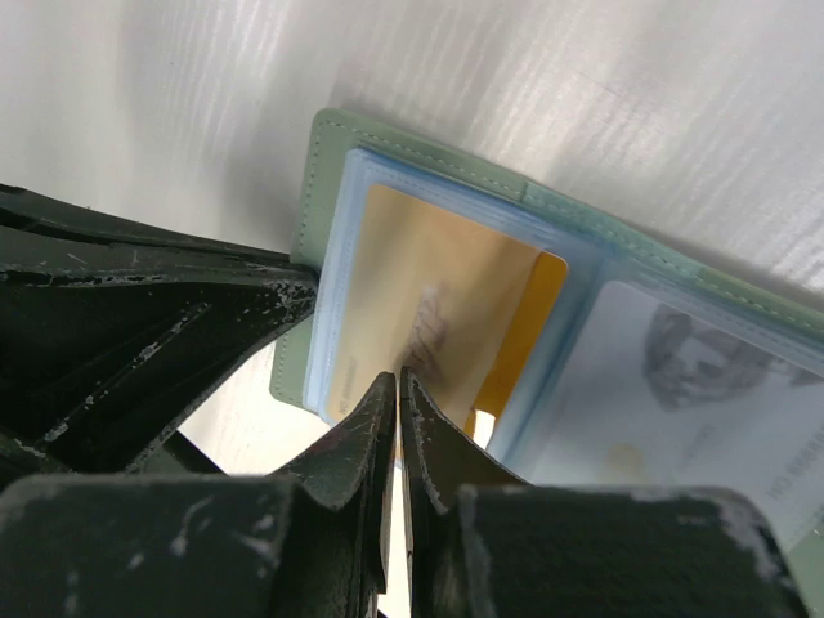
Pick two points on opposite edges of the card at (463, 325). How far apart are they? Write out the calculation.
Physical span ≈ 5.5 cm
Edges: (347, 300), (533, 340)
Span in pixels = √((533 − 347)² + (340 − 300)²) = 190 px
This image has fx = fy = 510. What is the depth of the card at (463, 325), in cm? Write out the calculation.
Depth = focal length × physical span ÷ span in pixels = 510 × 5.5 ÷ 190 = 14.8 cm
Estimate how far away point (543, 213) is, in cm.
12.2
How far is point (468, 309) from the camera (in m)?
0.13
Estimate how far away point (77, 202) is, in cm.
21.3
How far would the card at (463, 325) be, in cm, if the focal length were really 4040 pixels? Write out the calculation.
Depth = focal length × physical span ÷ span in pixels = 4040 × 5.5 ÷ 190 = 116.9 cm
